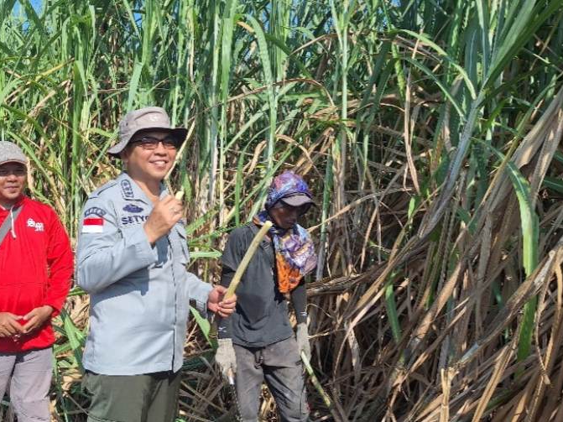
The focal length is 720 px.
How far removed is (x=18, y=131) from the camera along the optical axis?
125 inches

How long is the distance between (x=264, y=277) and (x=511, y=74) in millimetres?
1086

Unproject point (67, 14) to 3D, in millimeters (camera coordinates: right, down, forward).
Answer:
(-977, -897, 3259)

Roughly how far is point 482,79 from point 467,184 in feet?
1.11

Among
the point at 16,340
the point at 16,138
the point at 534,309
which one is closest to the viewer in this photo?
the point at 534,309

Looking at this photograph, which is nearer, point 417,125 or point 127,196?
point 127,196

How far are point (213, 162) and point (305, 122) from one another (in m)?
0.43

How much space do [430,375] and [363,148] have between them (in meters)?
0.86

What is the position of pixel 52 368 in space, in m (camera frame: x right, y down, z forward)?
(-0.89, 0.61, 2.76)

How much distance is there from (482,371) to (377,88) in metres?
1.08

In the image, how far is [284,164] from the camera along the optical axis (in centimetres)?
298

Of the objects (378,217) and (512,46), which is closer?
(512,46)

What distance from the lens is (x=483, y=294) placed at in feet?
7.27

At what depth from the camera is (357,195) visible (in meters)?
2.86

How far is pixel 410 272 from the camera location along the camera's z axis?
2.49 metres

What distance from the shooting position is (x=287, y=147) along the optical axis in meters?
2.86

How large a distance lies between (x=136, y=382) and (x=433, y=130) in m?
1.50

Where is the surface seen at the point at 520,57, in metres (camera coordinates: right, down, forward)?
(0.80, -0.51, 2.43)

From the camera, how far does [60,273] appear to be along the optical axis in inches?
104

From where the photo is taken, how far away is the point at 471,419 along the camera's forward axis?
2.18 metres

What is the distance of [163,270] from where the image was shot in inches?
74.6

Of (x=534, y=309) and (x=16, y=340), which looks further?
(x=16, y=340)

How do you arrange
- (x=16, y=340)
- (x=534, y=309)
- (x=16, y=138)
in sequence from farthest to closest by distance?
(x=16, y=138) > (x=16, y=340) > (x=534, y=309)
